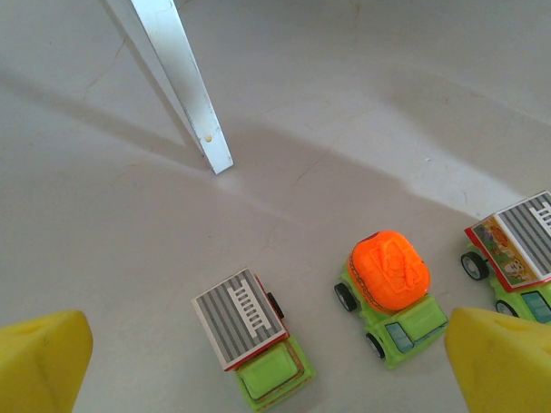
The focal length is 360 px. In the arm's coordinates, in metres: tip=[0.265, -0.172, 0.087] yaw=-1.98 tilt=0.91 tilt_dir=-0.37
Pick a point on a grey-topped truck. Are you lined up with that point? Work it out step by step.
Grey-topped truck: at (252, 337)
Going straight down, the gripper lands at: (273, 338)
Error right in the image ≈ -0.008 m
Error up in the image ≈ 0.001 m
Image right, in the arm's axes = (cos(yaw), sin(yaw)) = (cos(-1.98), sin(-1.98)) = (-0.398, -0.917)
Image up, in the arm's axes = (-sin(yaw), cos(yaw)) = (0.917, -0.398)
Move = error right * image right + error up * image up = -0.008 * (-0.398, -0.917) + 0.001 * (0.917, -0.398) = (0.004, 0.007) m
Goal = tip + move = (0.265, -0.172) + (0.004, 0.007) = (0.269, -0.165) m
Distance to move = sqrt(0.004^2 + 0.007^2) = 0.008 m
Lined up (within 0.02 m)? 0.008 < 0.02, so yes
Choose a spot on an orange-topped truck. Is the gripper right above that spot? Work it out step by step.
Orange-topped truck: at (390, 281)
Going straight down, the gripper lands at: (273, 338)
Error right in the image ≈ 0.044 m
Error up in the image ≈ 0.019 m
Image right, in the arm's axes = (cos(yaw), sin(yaw)) = (cos(-1.98), sin(-1.98)) = (-0.398, -0.917)
Image up, in the arm's axes = (-sin(yaw), cos(yaw)) = (0.917, -0.398)
Move = error right * image right + error up * image up = 0.044 * (-0.398, -0.917) + 0.019 * (0.917, -0.398) = (0.000, -0.048) m
Goal = tip + move = (0.265, -0.172) + (0.000, -0.048) = (0.265, -0.220) m
Distance to move = sqrt(0.000^2 + (-0.048)^2) = 0.048 m
Lined up (within 0.02 m)? 0.048 >= 0.02, so no
